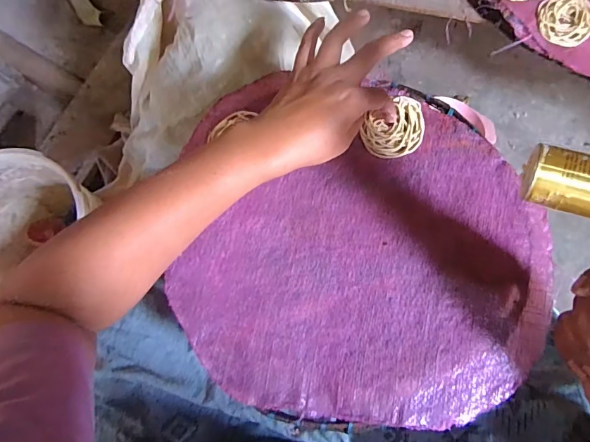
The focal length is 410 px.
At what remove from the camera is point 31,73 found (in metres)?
0.990

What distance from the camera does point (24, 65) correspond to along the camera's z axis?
0.997m

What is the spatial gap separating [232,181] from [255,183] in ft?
0.058

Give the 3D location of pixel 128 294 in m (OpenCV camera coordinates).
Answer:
(-0.125, 0.056, 0.331)

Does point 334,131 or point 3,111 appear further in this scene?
point 3,111

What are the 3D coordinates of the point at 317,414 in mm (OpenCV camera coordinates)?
(20, 162, 344)

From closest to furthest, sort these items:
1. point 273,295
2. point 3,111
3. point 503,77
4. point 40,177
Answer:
point 273,295 < point 40,177 < point 503,77 < point 3,111

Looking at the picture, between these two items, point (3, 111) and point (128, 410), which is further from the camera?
point (3, 111)

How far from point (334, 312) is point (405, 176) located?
153 millimetres

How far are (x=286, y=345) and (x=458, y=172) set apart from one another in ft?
0.774

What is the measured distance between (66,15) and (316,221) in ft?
3.160

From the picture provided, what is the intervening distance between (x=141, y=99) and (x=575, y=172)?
2.004ft

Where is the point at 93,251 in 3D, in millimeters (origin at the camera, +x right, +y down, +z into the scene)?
(-142, 22, 313)

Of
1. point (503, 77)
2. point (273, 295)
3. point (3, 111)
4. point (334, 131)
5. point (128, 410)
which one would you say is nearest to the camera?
point (334, 131)

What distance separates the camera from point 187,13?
0.481 meters

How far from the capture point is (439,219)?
15.11 inches

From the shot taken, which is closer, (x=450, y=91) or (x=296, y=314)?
(x=296, y=314)

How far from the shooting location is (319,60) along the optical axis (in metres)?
0.358

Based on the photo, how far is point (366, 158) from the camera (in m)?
0.412

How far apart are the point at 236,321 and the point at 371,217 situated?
0.518 feet

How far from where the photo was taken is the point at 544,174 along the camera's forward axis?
20.8 centimetres

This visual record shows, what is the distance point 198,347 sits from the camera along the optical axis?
36.7 cm

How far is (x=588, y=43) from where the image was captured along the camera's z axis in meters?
0.457
